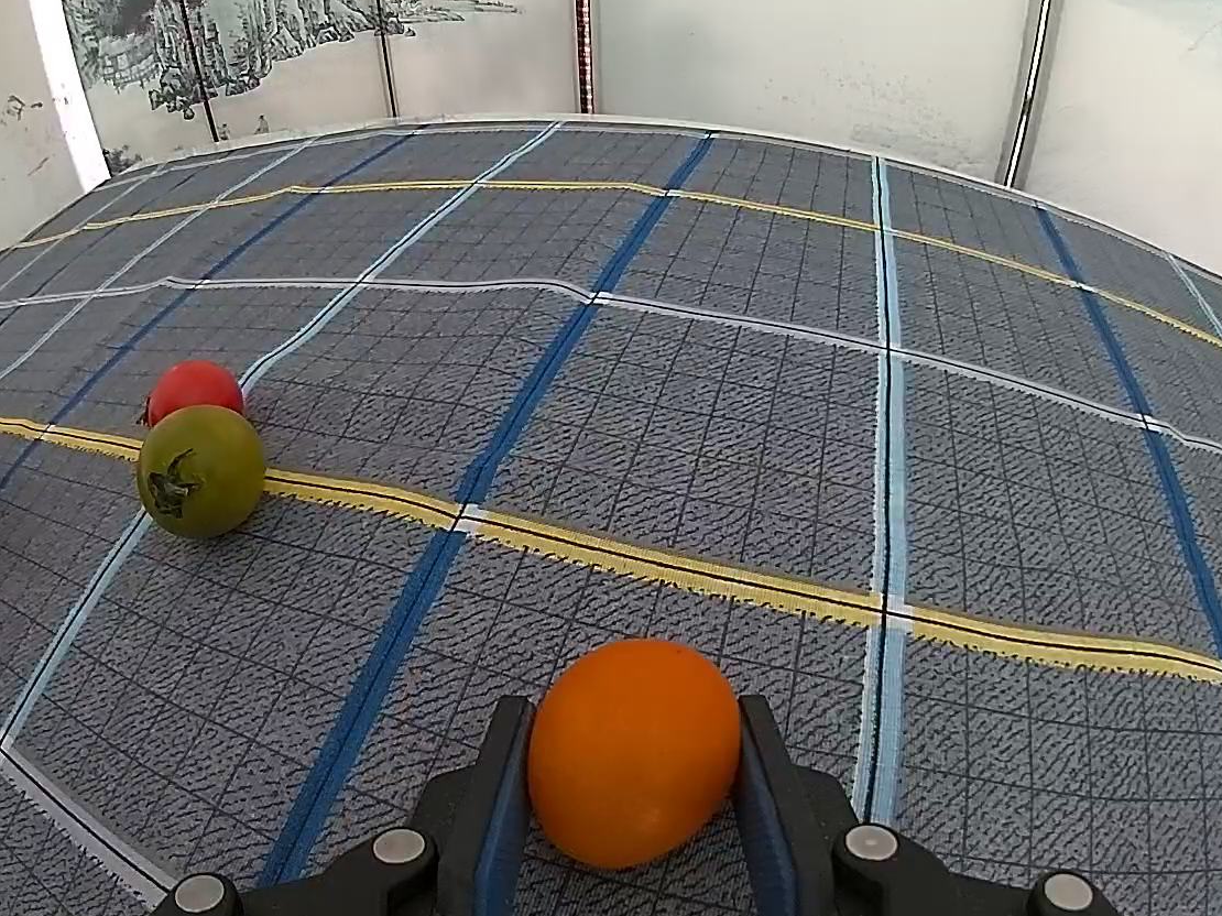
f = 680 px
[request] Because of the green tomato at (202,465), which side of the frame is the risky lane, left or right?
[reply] Left.
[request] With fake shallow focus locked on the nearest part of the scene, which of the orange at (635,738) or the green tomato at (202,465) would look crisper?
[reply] The orange.
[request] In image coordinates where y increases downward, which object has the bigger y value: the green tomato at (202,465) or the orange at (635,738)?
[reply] The orange.
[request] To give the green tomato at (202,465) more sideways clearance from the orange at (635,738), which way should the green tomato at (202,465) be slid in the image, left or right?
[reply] Left.
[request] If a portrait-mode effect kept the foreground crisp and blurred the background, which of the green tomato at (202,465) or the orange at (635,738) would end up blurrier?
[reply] The green tomato.
